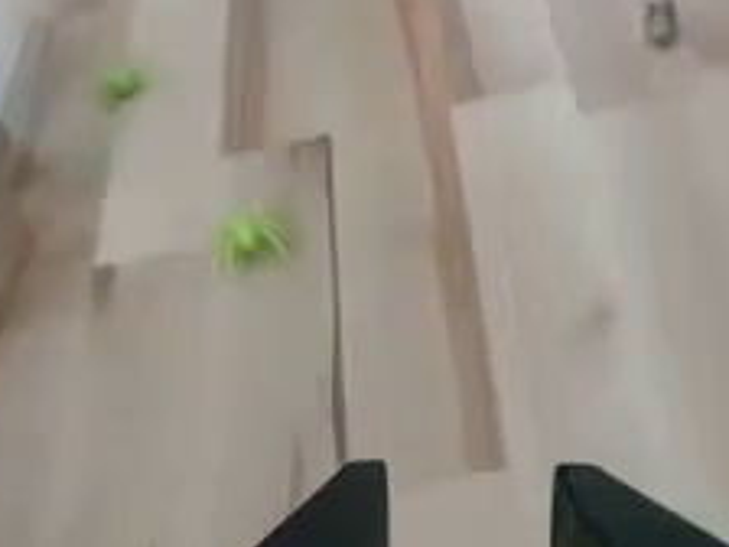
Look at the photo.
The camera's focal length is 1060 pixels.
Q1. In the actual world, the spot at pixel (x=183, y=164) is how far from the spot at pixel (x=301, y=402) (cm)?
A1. 12.9

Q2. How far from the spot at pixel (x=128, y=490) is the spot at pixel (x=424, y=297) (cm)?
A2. 10.5

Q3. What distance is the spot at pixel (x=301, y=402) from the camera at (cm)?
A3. 30.8

